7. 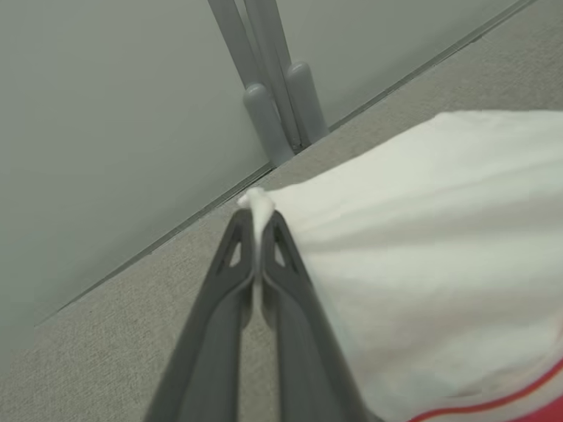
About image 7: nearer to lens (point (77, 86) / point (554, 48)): point (554, 48)
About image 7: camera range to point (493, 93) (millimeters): 254
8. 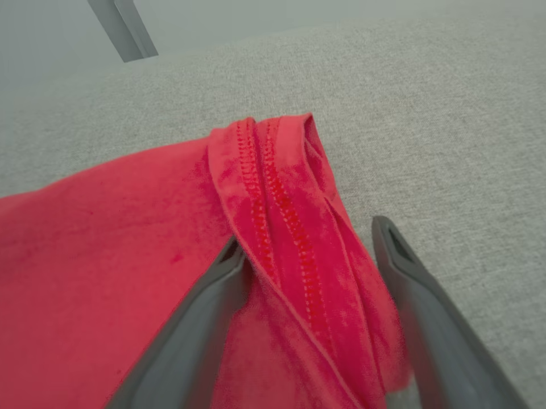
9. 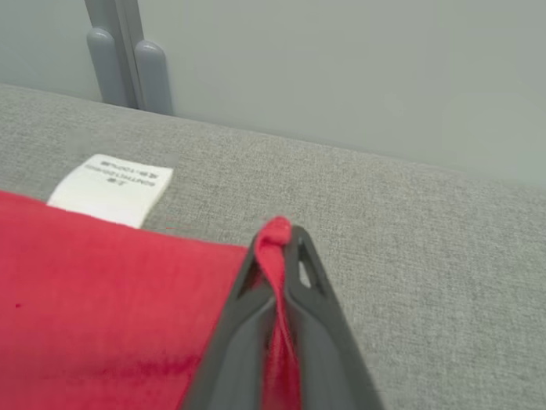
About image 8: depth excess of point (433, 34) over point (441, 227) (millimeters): 108
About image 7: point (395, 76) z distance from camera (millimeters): 645
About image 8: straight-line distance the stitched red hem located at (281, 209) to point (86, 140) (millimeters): 155
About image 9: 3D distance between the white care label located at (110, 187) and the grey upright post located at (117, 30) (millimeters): 409
